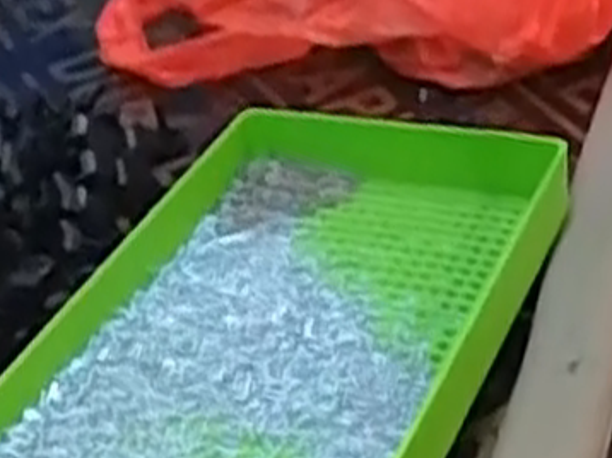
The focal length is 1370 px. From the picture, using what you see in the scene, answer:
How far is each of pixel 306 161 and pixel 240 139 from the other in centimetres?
3.0

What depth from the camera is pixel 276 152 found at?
0.589 metres

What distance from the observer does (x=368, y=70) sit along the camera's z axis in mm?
665

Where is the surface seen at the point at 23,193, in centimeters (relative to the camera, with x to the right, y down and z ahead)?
(-11.9, -1.5, 58.9)

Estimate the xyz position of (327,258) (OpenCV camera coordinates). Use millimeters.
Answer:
(8, 12, 533)

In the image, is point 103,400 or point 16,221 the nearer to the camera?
point 103,400

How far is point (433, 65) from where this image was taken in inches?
25.17

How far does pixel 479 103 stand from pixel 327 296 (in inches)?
6.71

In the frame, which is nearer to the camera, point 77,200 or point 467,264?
point 467,264

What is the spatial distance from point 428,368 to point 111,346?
0.114 m

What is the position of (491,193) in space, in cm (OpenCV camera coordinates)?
(7.6, -1.4, 55.6)

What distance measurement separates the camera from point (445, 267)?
1.709ft

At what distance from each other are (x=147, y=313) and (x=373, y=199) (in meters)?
0.109

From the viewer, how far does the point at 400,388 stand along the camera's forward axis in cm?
46.6

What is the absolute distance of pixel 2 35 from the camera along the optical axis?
2.585 ft

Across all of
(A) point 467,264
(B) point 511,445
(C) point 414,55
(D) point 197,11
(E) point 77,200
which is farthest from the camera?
(D) point 197,11

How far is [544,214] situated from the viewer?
52.8 cm

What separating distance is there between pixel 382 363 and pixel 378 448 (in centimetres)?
4.4

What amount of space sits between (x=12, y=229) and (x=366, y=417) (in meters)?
0.191

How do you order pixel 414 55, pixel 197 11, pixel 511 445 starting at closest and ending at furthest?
pixel 511 445 → pixel 414 55 → pixel 197 11

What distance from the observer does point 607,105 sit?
564mm

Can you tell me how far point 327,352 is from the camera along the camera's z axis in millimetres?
484

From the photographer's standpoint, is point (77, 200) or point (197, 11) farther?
point (197, 11)
